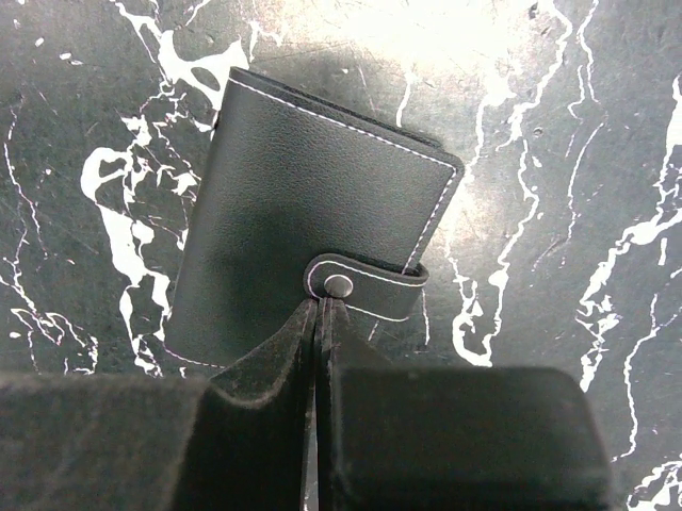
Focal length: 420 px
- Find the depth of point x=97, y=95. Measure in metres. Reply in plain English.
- Close to 0.133m.
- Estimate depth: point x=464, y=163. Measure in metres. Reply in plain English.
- The depth is 0.145m.
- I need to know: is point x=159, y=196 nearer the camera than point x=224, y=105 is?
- nope
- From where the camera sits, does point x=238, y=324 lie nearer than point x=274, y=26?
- nope
